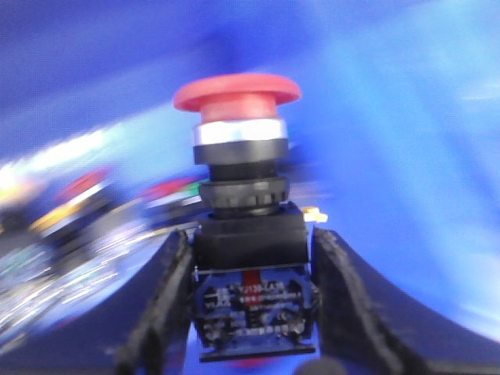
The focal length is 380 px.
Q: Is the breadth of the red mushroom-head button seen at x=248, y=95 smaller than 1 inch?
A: Yes
